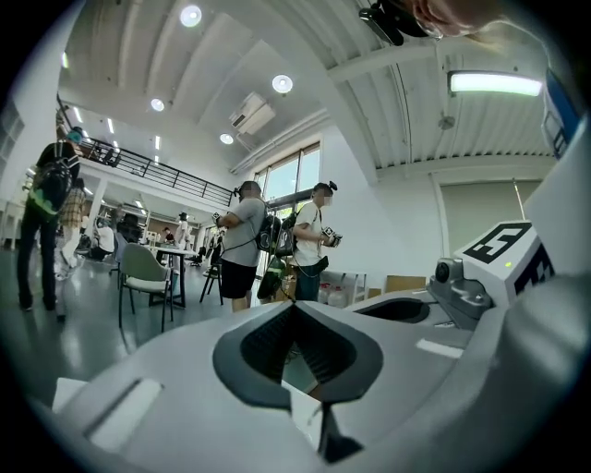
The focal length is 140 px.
Query: distance camera the spot at (401, 177)
Answer in feet.
Result: The distance between the lens and the spot at (401, 177) is 6.9 ft.
Query: I want the one farther from the camera, the spot at (340, 139) or the spot at (273, 167).
Result: For the spot at (340, 139) versus the spot at (273, 167), the deeper object is the spot at (273, 167).
Query: What distance is the spot at (380, 268) from the camera at in feet?
Result: Measured from the camera, the spot at (380, 268) is 6.9 ft away.
Query: Estimate the camera's range to the spot at (387, 175). Answer in feet.
Result: The spot at (387, 175) is at a depth of 7.3 ft.
Query: Checking: how far is the spot at (204, 167) from my camera right now in feet?
Result: The spot at (204, 167) is at a depth of 16.9 ft.
Query: The spot at (256, 171) — depth in feet?
Result: From the lens, the spot at (256, 171) is about 19.1 ft away.
